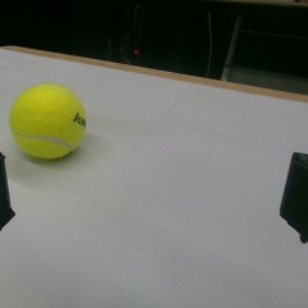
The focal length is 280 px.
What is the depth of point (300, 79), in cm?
140.1
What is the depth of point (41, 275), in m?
0.159
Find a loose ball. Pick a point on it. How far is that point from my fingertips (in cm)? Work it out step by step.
Where the fingertips would meet: pixel (143, 170), depth ≈ 11.2 cm
Loose ball: pixel (45, 118), depth ≈ 21.6 cm
Ahead = object depth - fingertip depth = 21.6 - 11.2 = 10.4 cm
Right of the fingertips ≈ -6.8 cm
Down from the fingertips ≈ -3.4 cm
Distance = √(ahead² + right² + down²) = √(10.4² + (-6.8)² + (-3.4)²) = 12.9 cm
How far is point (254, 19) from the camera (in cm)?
135.5
